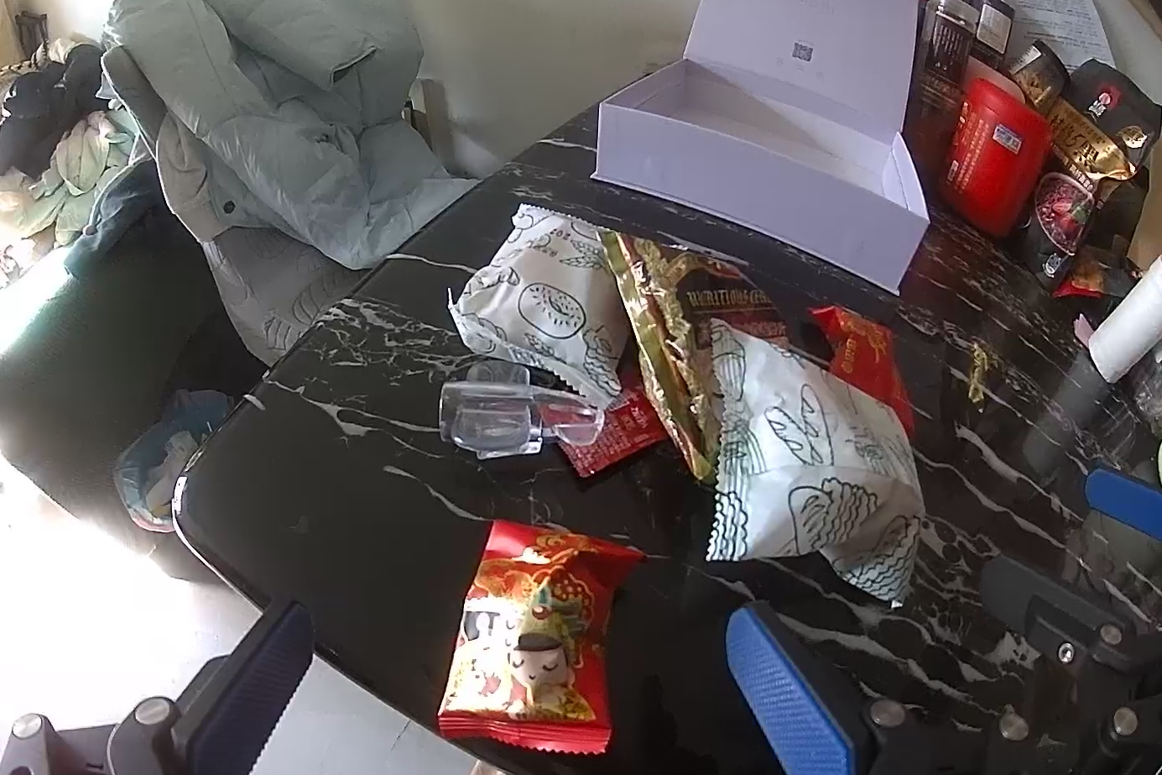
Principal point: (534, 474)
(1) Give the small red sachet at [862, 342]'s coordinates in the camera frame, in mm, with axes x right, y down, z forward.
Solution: 159, -50, 199
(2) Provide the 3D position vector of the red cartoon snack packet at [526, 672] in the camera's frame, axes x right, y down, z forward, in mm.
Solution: 1, 60, 130
